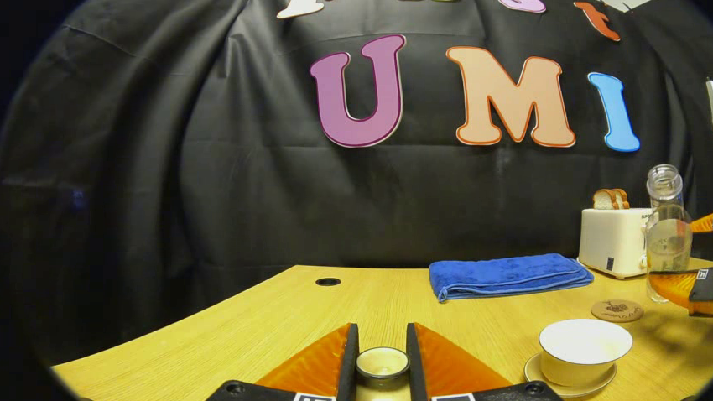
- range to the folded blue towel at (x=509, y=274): 462 millimeters
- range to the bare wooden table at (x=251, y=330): 293 millimeters
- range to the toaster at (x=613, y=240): 349 millimeters
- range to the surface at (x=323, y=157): 686 millimeters
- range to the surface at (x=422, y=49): 604 millimeters
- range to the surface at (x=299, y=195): 692 millimeters
